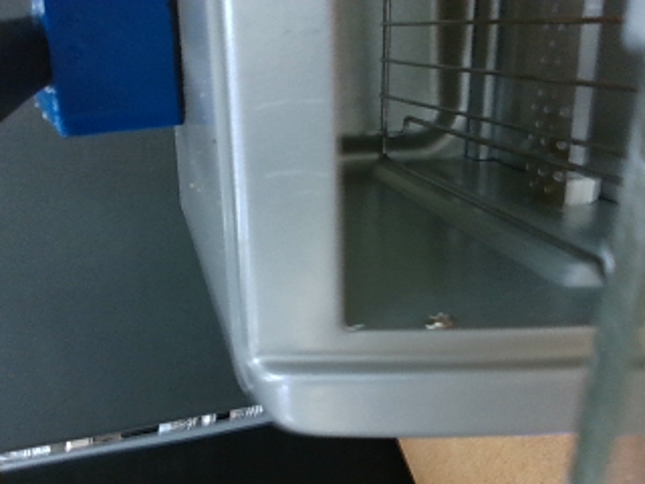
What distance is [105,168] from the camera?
0.53 meters

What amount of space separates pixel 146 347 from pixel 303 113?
0.56m

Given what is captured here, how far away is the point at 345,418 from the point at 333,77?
8.0cm

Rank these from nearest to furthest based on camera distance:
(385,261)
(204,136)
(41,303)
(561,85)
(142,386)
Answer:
(204,136)
(385,261)
(561,85)
(41,303)
(142,386)

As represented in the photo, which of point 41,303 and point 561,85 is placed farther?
point 41,303

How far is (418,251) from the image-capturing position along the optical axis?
0.692 feet

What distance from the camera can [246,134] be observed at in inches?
5.34

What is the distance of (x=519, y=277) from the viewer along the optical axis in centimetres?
18.8

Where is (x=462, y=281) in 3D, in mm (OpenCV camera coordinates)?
(39, 12, 184)

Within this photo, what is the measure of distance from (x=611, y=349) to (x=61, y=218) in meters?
0.49

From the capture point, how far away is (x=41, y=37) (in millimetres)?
180

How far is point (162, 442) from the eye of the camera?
0.71m

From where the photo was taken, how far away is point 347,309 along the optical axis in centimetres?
16.3

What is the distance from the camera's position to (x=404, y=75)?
13.72 inches

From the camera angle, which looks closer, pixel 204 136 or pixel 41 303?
pixel 204 136

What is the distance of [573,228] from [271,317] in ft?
0.43

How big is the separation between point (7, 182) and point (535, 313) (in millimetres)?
475

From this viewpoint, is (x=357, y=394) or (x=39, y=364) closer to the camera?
(x=357, y=394)

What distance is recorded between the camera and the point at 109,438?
694 mm

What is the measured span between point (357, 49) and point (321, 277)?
226 mm

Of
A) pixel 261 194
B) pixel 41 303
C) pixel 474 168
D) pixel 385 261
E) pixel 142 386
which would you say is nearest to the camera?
pixel 261 194

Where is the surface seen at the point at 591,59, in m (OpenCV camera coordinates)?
(0.103, -0.072, 0.248)

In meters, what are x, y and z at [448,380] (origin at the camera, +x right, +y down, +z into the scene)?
(0.028, 0.033, 0.148)
